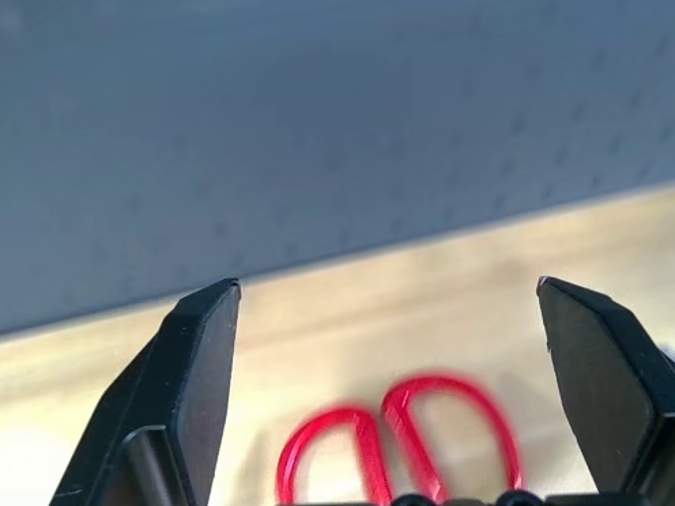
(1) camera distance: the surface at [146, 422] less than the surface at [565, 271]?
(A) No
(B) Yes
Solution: (B)
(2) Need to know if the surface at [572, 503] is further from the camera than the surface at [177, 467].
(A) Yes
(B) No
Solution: (B)
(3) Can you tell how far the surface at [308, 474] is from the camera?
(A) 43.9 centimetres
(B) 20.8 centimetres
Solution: (B)
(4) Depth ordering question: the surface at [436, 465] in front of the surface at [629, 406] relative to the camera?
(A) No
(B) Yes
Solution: (A)
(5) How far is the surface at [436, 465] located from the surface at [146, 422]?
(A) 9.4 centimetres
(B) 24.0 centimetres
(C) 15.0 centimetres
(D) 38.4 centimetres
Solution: (C)
